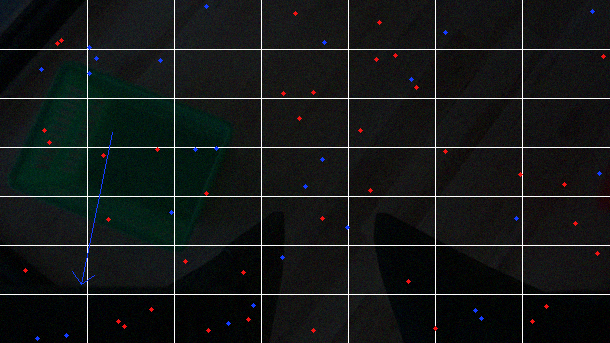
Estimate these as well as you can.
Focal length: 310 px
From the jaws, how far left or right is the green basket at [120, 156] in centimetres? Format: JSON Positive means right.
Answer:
{"right_cm": -19.5}
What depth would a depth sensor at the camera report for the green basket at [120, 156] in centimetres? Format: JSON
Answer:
{"value_cm": 30.2}
